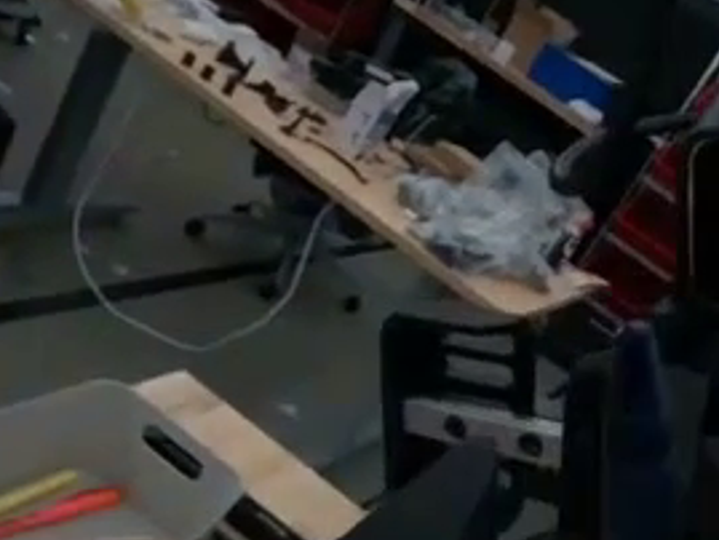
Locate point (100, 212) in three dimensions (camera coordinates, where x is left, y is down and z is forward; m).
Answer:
(0.813, -0.178, 3.030)

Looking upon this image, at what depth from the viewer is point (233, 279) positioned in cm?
307.5

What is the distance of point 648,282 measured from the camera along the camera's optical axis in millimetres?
3597

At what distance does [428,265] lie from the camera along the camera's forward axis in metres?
1.844

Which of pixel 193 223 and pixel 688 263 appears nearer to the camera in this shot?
pixel 688 263

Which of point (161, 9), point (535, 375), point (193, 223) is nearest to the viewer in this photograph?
point (535, 375)

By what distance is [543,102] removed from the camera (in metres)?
4.165

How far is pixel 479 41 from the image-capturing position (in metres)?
4.349

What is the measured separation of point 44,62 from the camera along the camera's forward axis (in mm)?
3703

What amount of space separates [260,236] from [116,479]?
2.753 m

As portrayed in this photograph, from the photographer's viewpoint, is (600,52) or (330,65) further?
(600,52)

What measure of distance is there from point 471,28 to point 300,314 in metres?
2.050

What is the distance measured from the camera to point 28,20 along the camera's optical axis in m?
3.998

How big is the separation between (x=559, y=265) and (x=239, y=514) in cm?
147.9

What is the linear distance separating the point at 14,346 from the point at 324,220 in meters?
1.212

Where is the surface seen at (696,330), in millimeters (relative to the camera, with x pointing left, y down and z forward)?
(-78, 14, 190)

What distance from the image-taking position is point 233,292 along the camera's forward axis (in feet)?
9.844

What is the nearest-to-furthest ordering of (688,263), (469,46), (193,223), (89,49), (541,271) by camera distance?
(688,263)
(541,271)
(89,49)
(193,223)
(469,46)

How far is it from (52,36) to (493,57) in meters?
1.931

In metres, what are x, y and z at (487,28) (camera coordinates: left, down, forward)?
(-0.662, -1.226, 4.449)

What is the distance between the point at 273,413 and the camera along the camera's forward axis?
2483 millimetres

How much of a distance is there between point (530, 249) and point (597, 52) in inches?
104.52

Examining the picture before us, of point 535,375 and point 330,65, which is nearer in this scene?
point 535,375
